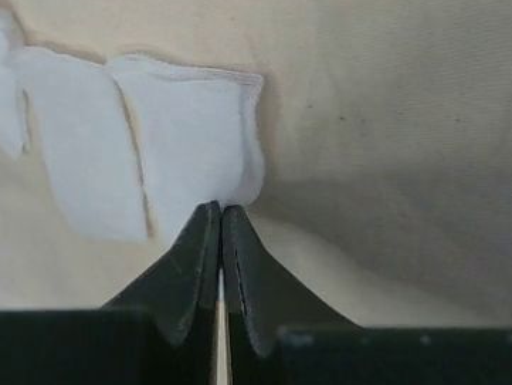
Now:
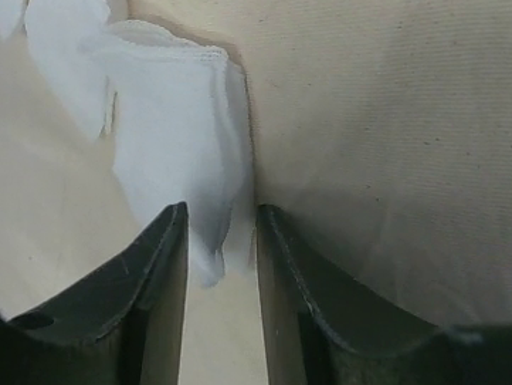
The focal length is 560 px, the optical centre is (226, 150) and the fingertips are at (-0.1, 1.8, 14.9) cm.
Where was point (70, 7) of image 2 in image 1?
out of view
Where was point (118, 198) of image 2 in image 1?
[57, 213]
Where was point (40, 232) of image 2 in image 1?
out of view
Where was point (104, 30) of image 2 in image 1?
[8, 57]
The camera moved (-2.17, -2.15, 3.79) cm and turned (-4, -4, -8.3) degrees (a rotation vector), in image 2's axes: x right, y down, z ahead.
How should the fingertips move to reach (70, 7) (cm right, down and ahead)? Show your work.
Same point in image 1: out of view, so can't triangulate
Depth by eye: about 17.1 cm
Right of the camera = (x - centre x) * depth / focal length = (70 - 226) * 17.1 / 560 = -4.8 cm
Down from the camera = (y - centre y) * depth / focal length = (7 - 150) * 17.1 / 560 = -4.4 cm
From the fingertips = (right, down, depth) - fingertips = (-4.8, -4.4, 17.1) - (-0.1, 1.8, 14.9) = (-4.7, -6.2, 2.2) cm
If I closed now, would that point be between the fingertips? no
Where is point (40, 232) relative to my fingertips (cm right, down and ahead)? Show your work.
Same point in image 1: out of view, so can't triangulate
Depth by eye: about 30.7 cm
Right of the camera = (x - centre x) * depth / focal length = (40 - 226) * 30.7 / 560 = -10.2 cm
Down from the camera = (y - centre y) * depth / focal length = (232 - 150) * 30.7 / 560 = 4.5 cm
From the fingertips = (right, down, depth) - fingertips = (-10.2, 4.5, 30.7) - (-0.1, 1.8, 14.9) = (-10.1, 2.7, 15.8) cm
If I closed now, would that point be between the fingertips? no
